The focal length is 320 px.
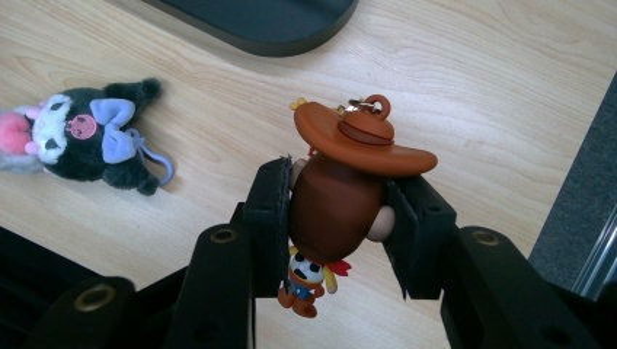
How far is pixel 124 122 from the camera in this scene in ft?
0.785

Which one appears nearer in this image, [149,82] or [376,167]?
[376,167]

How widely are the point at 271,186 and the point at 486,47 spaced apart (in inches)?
10.79

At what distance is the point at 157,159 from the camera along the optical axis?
0.864 feet

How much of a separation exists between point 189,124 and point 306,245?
21.7 centimetres

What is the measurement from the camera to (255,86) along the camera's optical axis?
27.3 centimetres

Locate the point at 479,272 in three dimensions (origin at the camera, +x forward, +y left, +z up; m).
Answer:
(0.061, -0.034, -0.019)

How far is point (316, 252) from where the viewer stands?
0.301ft

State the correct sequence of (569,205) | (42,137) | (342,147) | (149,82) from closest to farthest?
(342,147) → (42,137) → (149,82) → (569,205)

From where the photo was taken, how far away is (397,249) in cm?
8.8

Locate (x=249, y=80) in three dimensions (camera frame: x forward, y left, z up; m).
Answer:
(0.273, 0.050, 0.082)

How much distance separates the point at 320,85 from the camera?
27.3 centimetres

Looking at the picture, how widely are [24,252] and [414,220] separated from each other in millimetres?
340

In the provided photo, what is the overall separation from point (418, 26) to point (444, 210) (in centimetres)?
24.9

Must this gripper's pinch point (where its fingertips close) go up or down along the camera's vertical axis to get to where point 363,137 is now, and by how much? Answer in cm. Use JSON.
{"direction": "up", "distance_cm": 1.9}

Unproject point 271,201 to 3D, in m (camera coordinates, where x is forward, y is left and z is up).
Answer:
(0.080, 0.009, -0.007)

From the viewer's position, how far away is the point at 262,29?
10.68 inches

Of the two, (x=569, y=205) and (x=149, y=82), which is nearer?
(x=149, y=82)

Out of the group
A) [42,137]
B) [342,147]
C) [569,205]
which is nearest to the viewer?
[342,147]

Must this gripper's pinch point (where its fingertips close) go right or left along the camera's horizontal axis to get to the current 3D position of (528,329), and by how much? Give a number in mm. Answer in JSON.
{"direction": "right", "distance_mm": 25}

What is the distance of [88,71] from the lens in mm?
275

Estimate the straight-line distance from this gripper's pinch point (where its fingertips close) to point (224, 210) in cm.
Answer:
18.0

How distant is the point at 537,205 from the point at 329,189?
0.267m

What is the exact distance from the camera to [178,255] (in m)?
0.272

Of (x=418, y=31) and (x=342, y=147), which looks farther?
(x=418, y=31)

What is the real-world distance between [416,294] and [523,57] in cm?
28.2

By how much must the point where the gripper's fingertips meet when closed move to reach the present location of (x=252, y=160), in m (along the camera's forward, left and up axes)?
(0.161, 0.056, 0.021)
